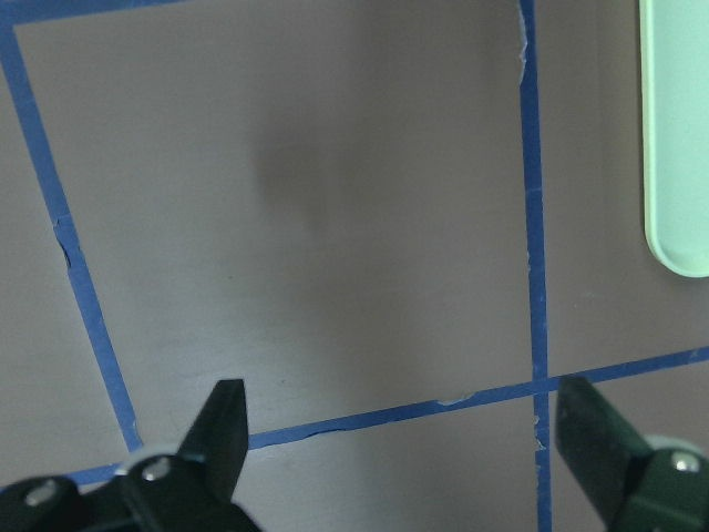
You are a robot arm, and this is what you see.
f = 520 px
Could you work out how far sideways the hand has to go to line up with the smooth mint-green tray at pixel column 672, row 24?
14.2 cm to the right.
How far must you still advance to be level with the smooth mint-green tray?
13.5 cm.
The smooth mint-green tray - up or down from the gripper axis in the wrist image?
Up.
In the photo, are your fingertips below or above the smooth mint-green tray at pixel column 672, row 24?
Below.
